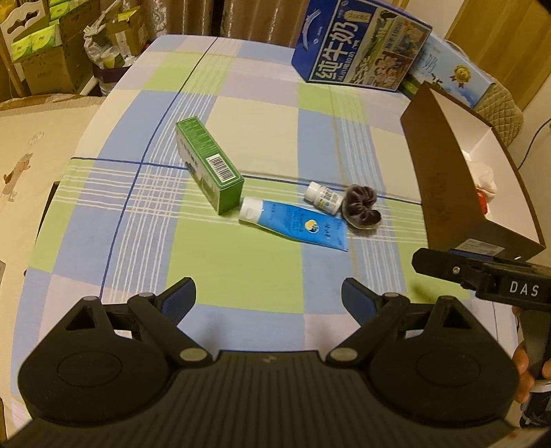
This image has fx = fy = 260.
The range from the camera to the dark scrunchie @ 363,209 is 31.2 cm.
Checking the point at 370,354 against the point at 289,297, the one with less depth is the point at 370,354.
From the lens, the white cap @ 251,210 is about 28.7 cm away.
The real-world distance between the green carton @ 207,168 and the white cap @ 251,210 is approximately 6.7 cm.
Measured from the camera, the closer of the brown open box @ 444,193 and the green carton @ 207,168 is the green carton.
